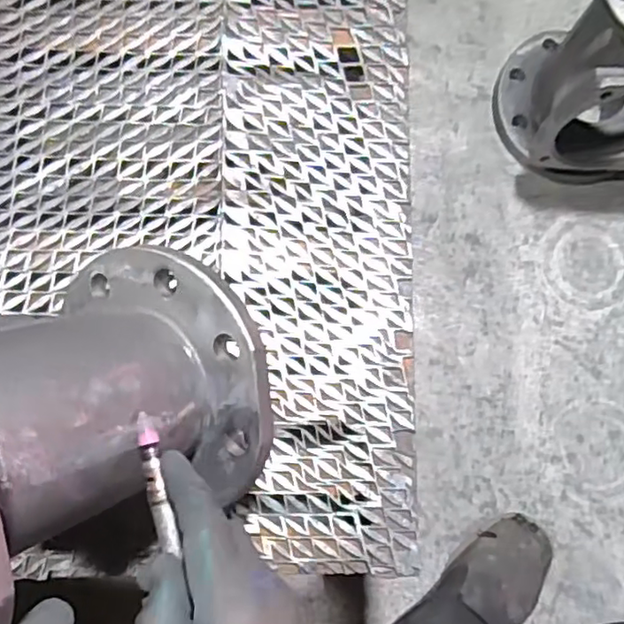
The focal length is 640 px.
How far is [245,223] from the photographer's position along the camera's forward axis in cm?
56.7

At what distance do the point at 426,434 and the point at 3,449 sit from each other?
0.557 metres

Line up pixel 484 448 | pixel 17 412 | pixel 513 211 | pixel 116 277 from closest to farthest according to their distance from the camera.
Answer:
pixel 17 412
pixel 116 277
pixel 484 448
pixel 513 211

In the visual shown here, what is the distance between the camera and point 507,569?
66.6cm

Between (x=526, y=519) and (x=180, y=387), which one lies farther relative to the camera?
(x=526, y=519)

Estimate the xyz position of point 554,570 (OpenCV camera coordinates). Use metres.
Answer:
(0.284, 0.307, 0.732)

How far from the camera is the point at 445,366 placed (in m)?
0.771

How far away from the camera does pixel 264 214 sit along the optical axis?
22.57 inches

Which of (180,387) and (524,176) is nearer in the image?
(180,387)

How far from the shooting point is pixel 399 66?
623 mm

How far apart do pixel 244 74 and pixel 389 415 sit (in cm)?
32.9

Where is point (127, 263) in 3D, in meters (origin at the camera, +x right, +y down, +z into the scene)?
(-0.126, -0.030, 0.433)

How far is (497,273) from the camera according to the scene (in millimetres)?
812

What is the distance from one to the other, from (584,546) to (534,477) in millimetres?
100

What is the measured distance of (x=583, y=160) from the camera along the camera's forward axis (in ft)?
2.592

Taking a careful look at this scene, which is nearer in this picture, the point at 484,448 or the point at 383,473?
the point at 383,473

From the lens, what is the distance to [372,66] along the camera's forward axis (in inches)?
24.46

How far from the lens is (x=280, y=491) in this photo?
0.508 metres

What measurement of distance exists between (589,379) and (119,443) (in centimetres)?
63.5

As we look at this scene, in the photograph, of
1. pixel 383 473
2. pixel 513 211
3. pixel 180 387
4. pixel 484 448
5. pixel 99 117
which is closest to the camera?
pixel 180 387

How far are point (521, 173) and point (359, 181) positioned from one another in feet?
1.118

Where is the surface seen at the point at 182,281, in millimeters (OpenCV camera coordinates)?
(-84, -17, 410)

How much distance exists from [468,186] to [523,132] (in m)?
0.088
